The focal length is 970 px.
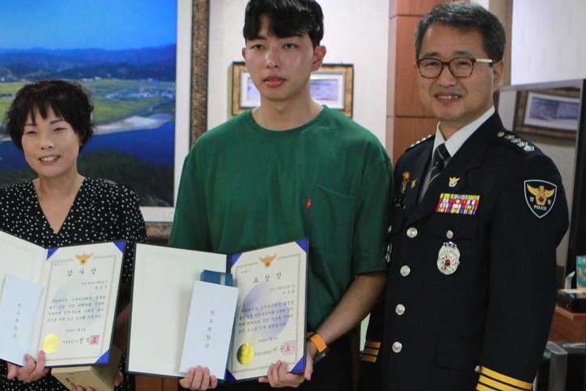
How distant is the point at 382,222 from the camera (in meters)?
2.10

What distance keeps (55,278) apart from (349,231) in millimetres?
634

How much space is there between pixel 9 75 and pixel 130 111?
70cm

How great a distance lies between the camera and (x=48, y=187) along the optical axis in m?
2.18

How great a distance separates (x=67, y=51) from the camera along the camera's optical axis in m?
5.24

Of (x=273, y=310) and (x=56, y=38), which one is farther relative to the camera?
(x=56, y=38)

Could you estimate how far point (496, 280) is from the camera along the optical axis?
1.84m

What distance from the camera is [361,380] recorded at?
2.14 m

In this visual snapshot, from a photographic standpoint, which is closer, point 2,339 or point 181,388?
point 2,339

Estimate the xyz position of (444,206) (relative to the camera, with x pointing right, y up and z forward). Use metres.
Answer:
(0.29, -0.02, 1.93)

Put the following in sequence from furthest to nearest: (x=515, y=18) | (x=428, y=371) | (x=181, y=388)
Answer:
(x=515, y=18)
(x=181, y=388)
(x=428, y=371)

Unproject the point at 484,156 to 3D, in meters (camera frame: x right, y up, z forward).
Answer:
(0.37, 0.07, 1.93)

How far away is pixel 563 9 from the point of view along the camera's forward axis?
4085 mm

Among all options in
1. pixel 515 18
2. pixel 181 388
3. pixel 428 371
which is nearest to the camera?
pixel 428 371

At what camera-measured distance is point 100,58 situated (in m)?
5.25

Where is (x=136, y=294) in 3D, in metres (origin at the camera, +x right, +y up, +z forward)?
(-0.32, -0.20, 1.99)

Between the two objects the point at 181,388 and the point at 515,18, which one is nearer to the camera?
the point at 181,388

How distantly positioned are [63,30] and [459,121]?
368 centimetres

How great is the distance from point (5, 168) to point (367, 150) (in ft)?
11.7

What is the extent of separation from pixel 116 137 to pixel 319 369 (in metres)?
3.43

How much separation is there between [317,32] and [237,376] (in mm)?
749

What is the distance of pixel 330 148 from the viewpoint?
2081 mm

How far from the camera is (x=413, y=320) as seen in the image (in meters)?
1.93
